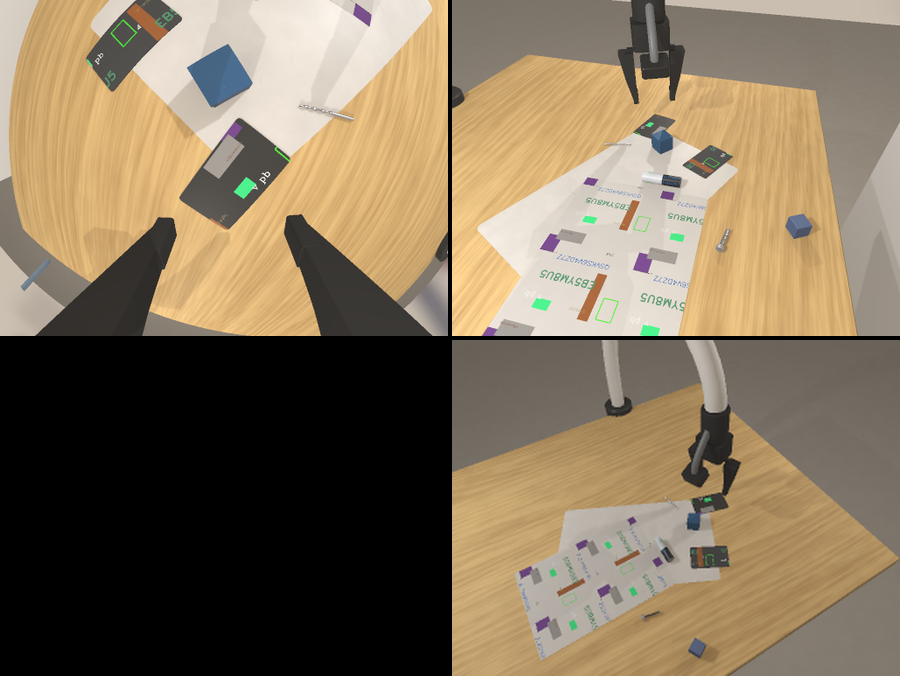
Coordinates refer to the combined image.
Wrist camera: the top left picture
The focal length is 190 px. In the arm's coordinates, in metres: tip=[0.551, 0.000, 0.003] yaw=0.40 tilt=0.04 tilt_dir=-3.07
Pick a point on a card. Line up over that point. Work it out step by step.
Card: pixel (234, 175)
Spot straight below the gripper: (232, 188)
Error right in the picture ~ 0.002 m
Error up in the picture ~ 0.011 m
Picture right, in the arm's axes = (cos(yaw), sin(yaw)) = (cos(0.40), sin(0.40)) = (0.921, 0.389)
Picture up, in the arm's axes = (-sin(yaw), cos(yaw)) = (-0.389, 0.921)
Move = error right * picture right + error up * picture up = 0.002 * (0.921, 0.389) + 0.011 * (-0.389, 0.921) = (-0.002, 0.011) m
Target = tip + move = (0.551, 0.000) + (-0.002, 0.011) = (0.549, 0.011) m
Length of the move = sqrt((-0.002)**2 + 0.011**2) = 0.011 m
Already lined up (within 0.02 m)? 0.011 < 0.02, so yes
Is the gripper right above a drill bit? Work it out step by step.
Drill bit: pixel (329, 112)
Spot straight below the gripper: (232, 188)
Error right in the picture ~ 0.080 m
Error up in the picture ~ 0.063 m
Picture right, in the arm's axes = (cos(yaw), sin(yaw)) = (cos(0.40), sin(0.40)) = (0.921, 0.389)
Picture up, in the arm's axes = (-sin(yaw), cos(yaw)) = (-0.389, 0.921)
Move = error right * picture right + error up * picture up = 0.080 * (0.921, 0.389) + 0.063 * (-0.389, 0.921) = (0.049, 0.089) m
Target = tip + move = (0.551, 0.000) + (0.049, 0.089) = (0.600, 0.089) m
Length of the move = sqrt(0.049**2 + 0.089**2) = 0.102 m
Lined up (within 0.02 m)? 0.102 >= 0.02, so no
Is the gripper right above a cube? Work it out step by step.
Cube: pixel (220, 76)
Spot straight below the gripper: (232, 188)
Error right in the picture ~ -0.005 m
Error up in the picture ~ 0.083 m
Picture right, in the arm's axes = (cos(yaw), sin(yaw)) = (cos(0.40), sin(0.40)) = (0.921, 0.389)
Picture up, in the arm's axes = (-sin(yaw), cos(yaw)) = (-0.389, 0.921)
Move = error right * picture right + error up * picture up = -0.005 * (0.921, 0.389) + 0.083 * (-0.389, 0.921) = (-0.037, 0.074) m
Target = tip + move = (0.551, 0.000) + (-0.037, 0.074) = (0.514, 0.074) m
Length of the move = sqrt((-0.037)**2 + 0.074**2) = 0.083 m
Lined up (within 0.02 m)? 0.083 >= 0.02, so no
